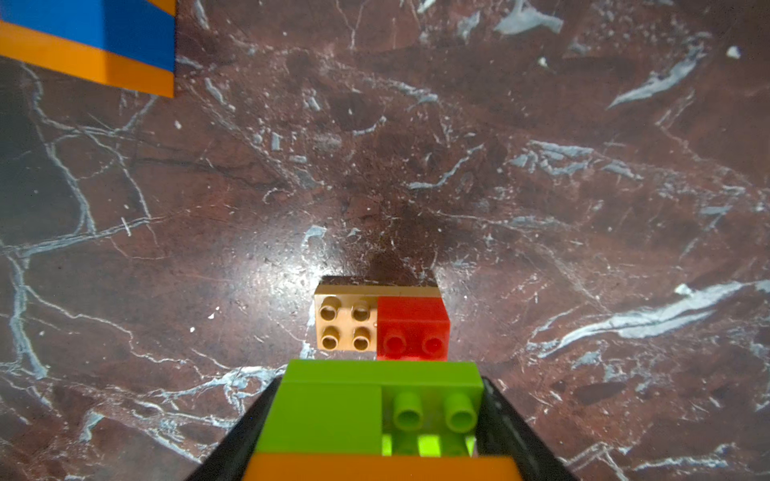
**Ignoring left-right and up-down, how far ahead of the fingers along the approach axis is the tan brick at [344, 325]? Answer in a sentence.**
It's 43 millimetres.

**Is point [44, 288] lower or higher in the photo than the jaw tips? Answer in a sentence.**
In the photo, point [44, 288] appears higher than the jaw tips.

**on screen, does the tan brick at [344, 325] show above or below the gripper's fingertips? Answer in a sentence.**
The tan brick at [344, 325] appears above the gripper's fingertips in the image.

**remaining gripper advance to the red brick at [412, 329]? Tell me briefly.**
Approximately 25 millimetres.

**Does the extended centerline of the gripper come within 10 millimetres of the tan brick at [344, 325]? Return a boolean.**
false

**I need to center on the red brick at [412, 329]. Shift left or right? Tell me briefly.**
Right, that's it.

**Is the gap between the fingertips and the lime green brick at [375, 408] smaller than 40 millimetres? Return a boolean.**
true

